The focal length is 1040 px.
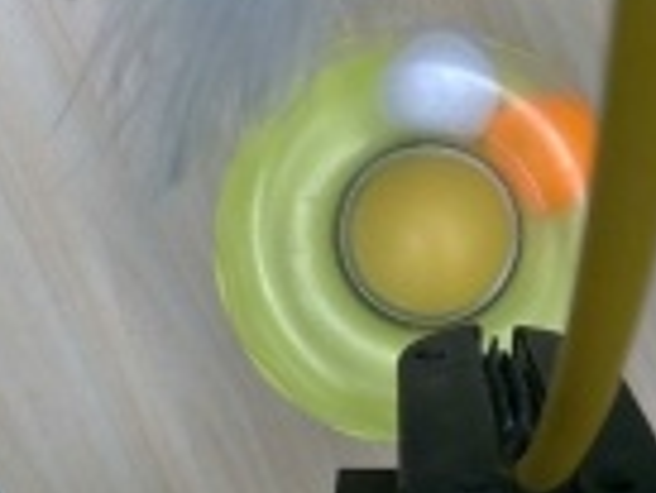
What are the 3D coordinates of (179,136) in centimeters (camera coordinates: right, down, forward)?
(-4.1, -3.0, 29.9)

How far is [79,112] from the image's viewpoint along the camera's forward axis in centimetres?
30.0

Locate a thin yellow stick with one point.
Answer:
(644, 88)

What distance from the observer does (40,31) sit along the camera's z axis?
297 millimetres

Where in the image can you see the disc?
[299, 294]

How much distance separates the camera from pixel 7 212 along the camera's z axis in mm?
303

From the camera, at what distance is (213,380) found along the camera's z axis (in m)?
0.31

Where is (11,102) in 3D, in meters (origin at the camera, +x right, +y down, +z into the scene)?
(-0.086, -0.039, 0.300)

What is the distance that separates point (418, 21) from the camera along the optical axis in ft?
0.96

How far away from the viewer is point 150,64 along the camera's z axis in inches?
11.69

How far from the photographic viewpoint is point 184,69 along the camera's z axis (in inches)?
11.67

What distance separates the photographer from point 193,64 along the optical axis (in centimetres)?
29.6
